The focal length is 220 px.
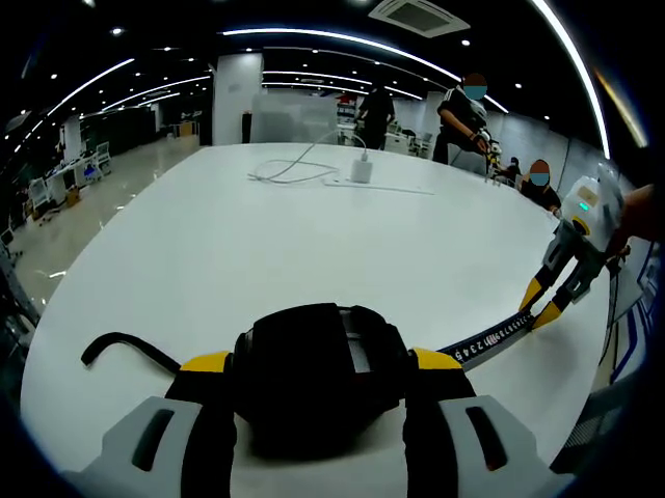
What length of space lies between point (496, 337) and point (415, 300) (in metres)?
0.10

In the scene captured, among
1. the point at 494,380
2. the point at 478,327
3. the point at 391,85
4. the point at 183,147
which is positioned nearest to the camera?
the point at 494,380

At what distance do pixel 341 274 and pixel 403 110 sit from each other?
23.079ft

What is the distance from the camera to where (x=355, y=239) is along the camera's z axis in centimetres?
29.4

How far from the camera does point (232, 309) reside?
17.6 centimetres

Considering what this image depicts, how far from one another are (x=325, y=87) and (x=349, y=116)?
1.27 m

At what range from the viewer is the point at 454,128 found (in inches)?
41.78

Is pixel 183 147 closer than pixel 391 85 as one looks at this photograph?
Yes

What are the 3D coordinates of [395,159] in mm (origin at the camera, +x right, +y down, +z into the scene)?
(304, -423, 895)

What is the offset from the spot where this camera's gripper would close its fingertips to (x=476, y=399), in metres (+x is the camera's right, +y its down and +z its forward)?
(0.051, -0.005, -0.063)

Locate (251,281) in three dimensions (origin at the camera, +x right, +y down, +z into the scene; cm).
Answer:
(-7.5, 2.8, 20.7)

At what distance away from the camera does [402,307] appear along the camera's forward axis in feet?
0.66

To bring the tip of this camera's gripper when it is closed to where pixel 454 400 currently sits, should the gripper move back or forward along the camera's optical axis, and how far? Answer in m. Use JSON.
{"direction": "back", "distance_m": 0.059}

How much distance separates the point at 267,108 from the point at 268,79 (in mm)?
5475

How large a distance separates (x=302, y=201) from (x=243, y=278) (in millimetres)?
205

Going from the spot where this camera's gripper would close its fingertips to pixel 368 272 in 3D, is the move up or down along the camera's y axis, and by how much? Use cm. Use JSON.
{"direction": "up", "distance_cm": 3.7}

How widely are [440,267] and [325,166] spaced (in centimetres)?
45.9

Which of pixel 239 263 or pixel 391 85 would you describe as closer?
pixel 239 263

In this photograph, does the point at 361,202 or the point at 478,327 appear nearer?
the point at 478,327

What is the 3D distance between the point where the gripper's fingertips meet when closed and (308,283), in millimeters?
106

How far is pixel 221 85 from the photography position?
319.2 centimetres

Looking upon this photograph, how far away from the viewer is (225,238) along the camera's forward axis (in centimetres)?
26.3

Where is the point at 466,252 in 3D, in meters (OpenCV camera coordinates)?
(0.222, 0.000, 0.303)

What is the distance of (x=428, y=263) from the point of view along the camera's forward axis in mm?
269

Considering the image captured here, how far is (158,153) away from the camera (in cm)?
348.3

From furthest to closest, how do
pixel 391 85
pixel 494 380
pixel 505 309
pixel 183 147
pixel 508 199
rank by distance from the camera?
pixel 391 85, pixel 183 147, pixel 508 199, pixel 505 309, pixel 494 380

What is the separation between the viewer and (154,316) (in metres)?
0.15
